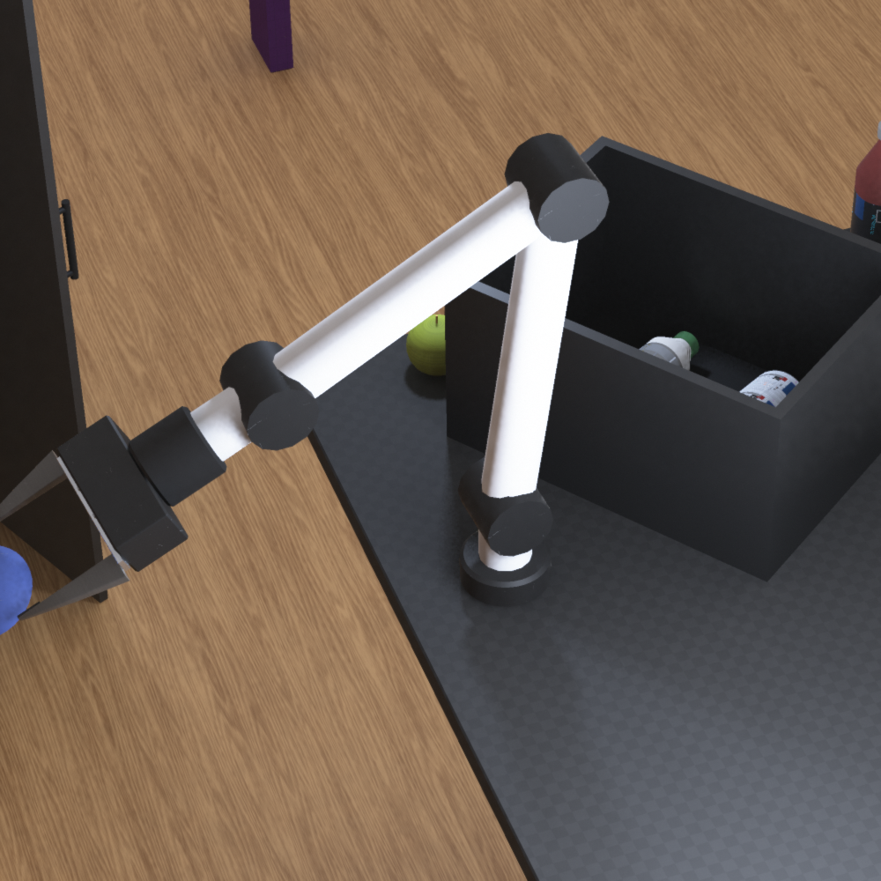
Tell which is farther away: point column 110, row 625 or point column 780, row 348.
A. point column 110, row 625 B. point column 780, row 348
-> A.
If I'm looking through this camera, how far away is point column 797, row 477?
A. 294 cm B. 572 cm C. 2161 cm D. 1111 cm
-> A.
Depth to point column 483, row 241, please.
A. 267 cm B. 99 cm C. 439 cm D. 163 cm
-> A.
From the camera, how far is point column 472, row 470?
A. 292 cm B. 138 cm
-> A.
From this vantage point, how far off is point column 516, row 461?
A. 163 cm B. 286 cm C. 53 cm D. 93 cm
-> B.
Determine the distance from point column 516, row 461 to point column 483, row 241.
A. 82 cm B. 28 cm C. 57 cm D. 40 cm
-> B.
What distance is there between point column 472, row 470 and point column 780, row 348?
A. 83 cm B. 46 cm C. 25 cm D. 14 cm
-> B.
